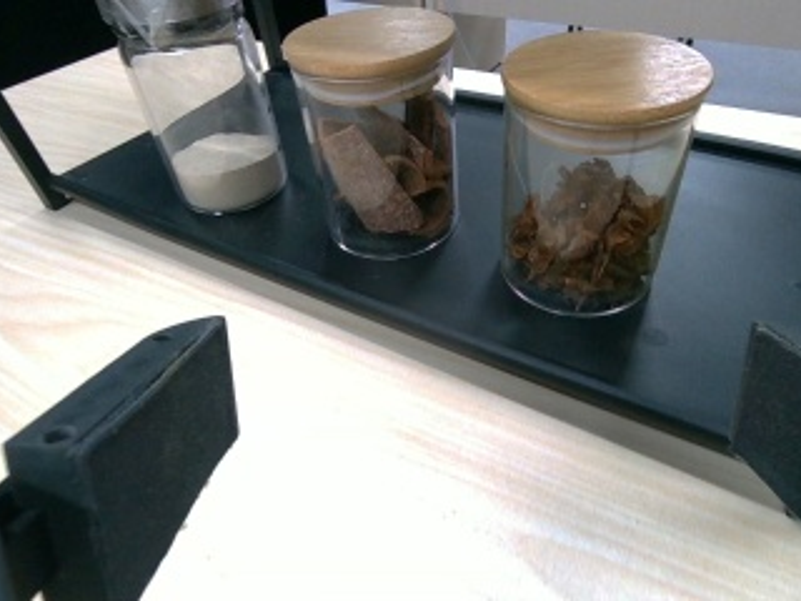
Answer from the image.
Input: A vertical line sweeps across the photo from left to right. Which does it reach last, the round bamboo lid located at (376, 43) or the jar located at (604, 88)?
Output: the jar
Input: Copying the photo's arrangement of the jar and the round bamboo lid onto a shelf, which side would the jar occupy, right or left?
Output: right
